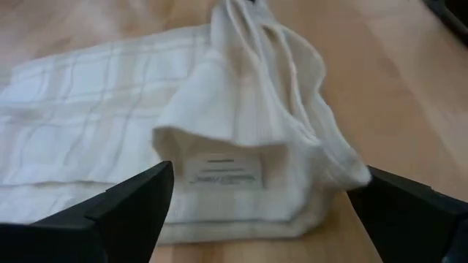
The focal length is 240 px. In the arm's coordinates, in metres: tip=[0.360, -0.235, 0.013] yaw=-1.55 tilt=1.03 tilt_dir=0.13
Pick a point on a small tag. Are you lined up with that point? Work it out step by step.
Small tag: pixel (222, 172)
Spot straight below the gripper: (260, 188)
Offset right in the picture ≈ -0.020 m
Offset up in the picture ≈ 0.010 m
Picture right, in the arm's axes = (cos(yaw), sin(yaw)) = (cos(-1.55), sin(-1.55)) = (0.021, -1.000)
Picture up, in the arm's axes = (-sin(yaw), cos(yaw)) = (1.000, 0.021)
Move = offset right × picture right + offset up × picture up = -0.020 × (0.021, -1.000) + 0.010 × (1.000, 0.021) = (0.010, 0.020) m
Goal = tip + move = (0.360, -0.235) + (0.010, 0.020) = (0.370, -0.215) m
Distance to move = √(0.010² + 0.020²) = 0.022 m
Lined up (within 0.02 m)? 0.022 ≥ 0.02, so no
